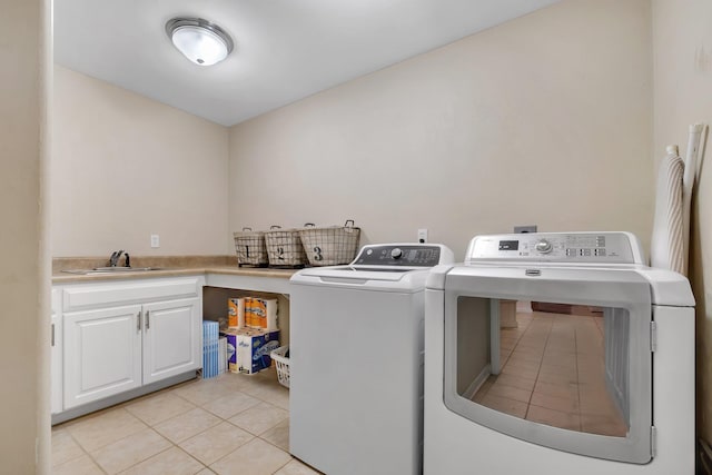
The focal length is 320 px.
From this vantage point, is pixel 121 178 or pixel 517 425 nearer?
pixel 517 425

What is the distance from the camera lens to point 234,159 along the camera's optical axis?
3.43 m

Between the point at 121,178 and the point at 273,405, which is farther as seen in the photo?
the point at 121,178

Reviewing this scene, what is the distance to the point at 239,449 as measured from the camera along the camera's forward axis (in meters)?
1.66

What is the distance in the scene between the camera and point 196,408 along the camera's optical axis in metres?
2.07

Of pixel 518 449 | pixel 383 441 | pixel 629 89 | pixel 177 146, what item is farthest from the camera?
pixel 177 146

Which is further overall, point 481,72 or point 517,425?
point 481,72

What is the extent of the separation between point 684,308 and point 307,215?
236 cm

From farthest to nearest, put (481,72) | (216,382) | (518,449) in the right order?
1. (216,382)
2. (481,72)
3. (518,449)

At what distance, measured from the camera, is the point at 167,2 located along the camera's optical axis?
1.74m

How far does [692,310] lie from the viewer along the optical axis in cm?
80

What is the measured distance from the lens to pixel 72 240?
237 cm

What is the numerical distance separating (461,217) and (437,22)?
1.17 m

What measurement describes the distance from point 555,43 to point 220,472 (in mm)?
2756

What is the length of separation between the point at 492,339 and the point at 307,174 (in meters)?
2.08

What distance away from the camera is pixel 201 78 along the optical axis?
8.26ft

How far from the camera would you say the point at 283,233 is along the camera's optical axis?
2.51 meters

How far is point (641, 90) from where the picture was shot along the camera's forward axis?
1.51 m

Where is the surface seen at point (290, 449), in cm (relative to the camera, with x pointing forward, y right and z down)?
(160, -33, 108)

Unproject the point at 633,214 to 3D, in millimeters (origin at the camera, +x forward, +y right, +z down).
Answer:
(1530, 1341, -113)

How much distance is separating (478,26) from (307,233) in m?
1.71

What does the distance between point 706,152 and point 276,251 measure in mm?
2382

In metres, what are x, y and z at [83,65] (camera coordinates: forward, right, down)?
(2.33, -2.00, -1.27)
